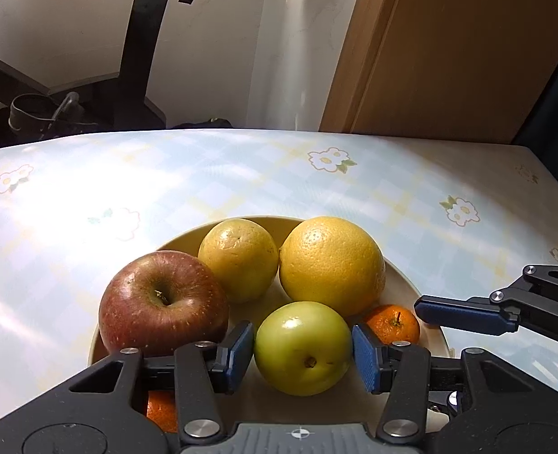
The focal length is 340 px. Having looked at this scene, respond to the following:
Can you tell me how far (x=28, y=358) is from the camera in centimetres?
15.2

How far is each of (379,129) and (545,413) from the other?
1.237 feet

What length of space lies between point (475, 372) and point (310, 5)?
1.818 feet

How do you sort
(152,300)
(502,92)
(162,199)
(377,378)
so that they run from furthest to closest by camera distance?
(502,92) → (162,199) → (152,300) → (377,378)

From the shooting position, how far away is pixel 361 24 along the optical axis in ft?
1.007

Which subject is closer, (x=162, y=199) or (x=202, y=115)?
(x=162, y=199)

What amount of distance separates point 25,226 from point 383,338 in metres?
0.268

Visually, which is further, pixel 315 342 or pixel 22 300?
pixel 22 300

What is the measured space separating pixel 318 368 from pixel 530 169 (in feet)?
1.505

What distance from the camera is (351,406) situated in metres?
0.164

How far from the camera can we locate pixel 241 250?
6.83 inches

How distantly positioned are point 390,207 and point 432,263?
62 millimetres

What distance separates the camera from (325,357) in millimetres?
138

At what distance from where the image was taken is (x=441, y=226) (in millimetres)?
275

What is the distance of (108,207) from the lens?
23.6 cm

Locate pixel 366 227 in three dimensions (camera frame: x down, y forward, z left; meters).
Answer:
(0.000, 0.261, -0.069)

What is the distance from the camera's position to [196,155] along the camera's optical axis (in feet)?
0.949

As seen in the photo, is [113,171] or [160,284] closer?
[160,284]

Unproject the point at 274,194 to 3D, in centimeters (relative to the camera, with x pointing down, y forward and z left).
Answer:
(-2.6, 26.9, 0.4)

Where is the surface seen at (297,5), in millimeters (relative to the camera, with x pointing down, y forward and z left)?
(-400, 514, -27)

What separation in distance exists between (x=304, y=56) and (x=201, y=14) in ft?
1.378

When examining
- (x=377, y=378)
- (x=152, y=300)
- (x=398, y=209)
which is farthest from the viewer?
(x=398, y=209)

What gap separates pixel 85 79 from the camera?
56.3 centimetres
